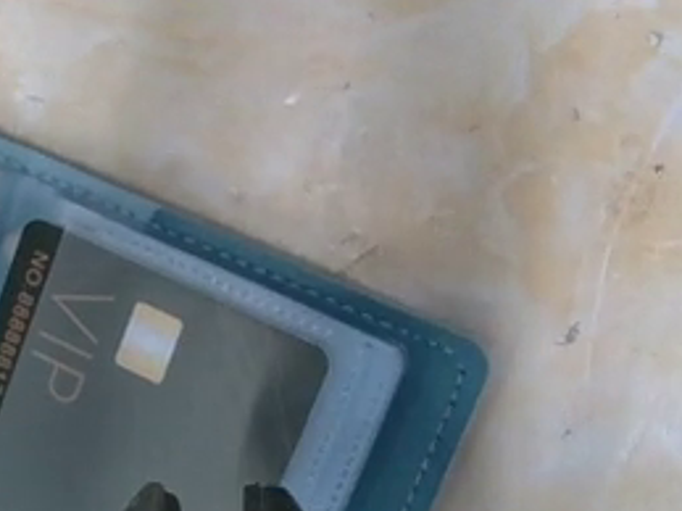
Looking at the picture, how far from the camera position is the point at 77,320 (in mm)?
180

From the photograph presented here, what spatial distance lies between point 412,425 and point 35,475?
6.3cm

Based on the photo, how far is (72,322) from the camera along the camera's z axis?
0.592ft

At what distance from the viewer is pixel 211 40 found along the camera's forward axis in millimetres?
181

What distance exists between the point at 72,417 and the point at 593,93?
9.5 centimetres

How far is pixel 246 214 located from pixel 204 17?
3.2 cm

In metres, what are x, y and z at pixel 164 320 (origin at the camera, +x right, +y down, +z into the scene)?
(-0.028, 0.010, 0.178)

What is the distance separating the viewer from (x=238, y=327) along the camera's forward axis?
176 millimetres

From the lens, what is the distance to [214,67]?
18.1cm

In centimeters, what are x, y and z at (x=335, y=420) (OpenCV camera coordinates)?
(-0.1, 2.5, 17.4)

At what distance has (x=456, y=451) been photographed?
17.9 cm

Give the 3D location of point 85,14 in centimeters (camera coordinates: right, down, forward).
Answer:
(-4.2, -3.9, 18.5)

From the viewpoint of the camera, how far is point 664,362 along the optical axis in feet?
0.565

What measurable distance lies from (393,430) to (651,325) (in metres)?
0.041

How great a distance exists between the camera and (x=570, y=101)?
17.2 cm

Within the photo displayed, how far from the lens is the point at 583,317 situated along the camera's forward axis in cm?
17.4
